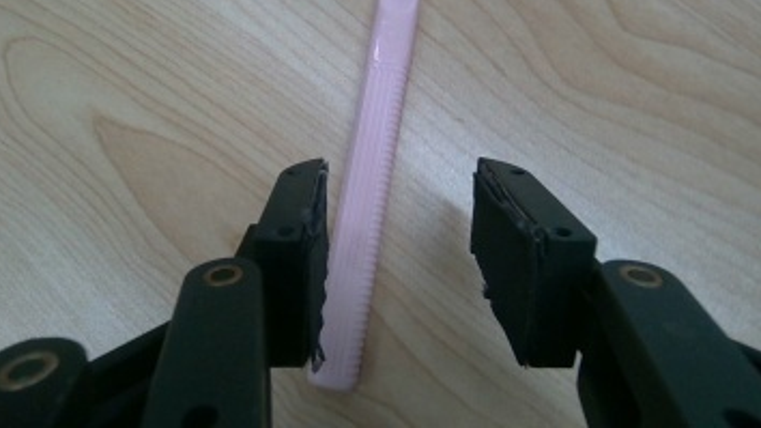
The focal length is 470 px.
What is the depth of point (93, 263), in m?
0.131
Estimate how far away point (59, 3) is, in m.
0.152
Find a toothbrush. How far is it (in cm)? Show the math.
Position in the image: (353, 250)
Edge pixels: (354, 147), (394, 154)
Apparent size = √((394 − 354)² + (154 − 147)²) = 41 px
Actual size ≈ 1.2 cm
Depth = focal length × actual size ÷ apparent size = 470 × 1.2 ÷ 41 = 13.8 cm
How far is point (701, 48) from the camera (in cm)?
13.5
